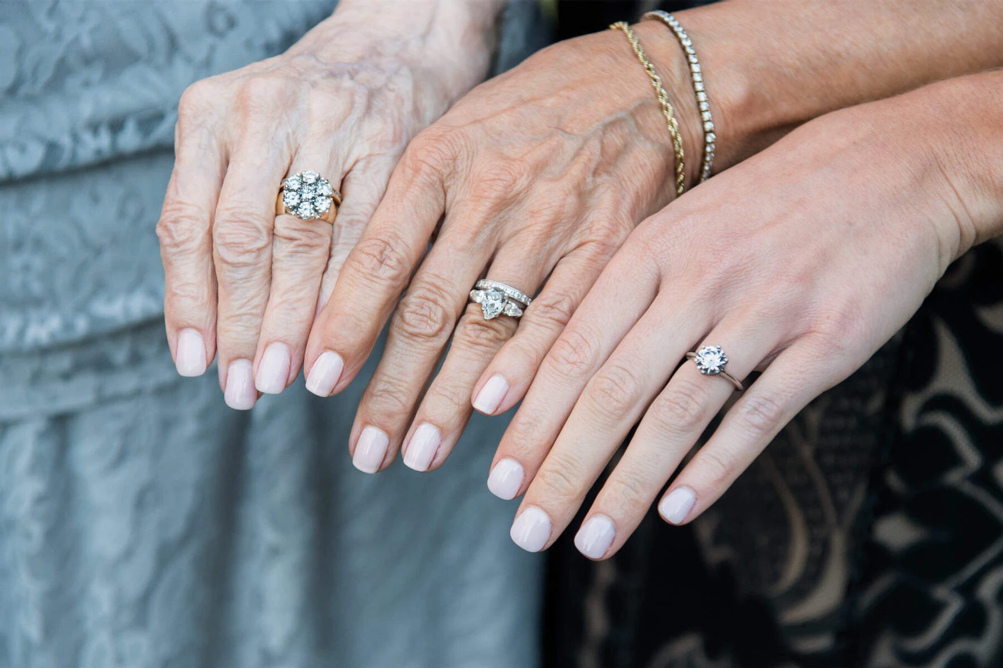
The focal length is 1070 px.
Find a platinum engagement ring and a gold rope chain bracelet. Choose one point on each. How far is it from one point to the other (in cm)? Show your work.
Platinum engagement ring: pixel (498, 299), depth ≈ 33.6 cm
Gold rope chain bracelet: pixel (662, 101), depth ≈ 36.6 cm
Offset in the image plane ≈ 8.8 cm
Depth offset = 36.6 - 33.6 = 3.0 cm
Total distance = √(offset in the image plane² + depth offset²) = √(8.8² + 3.0²) = 9.3 cm
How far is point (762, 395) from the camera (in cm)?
32.0
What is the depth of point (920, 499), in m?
0.396
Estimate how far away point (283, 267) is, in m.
0.335
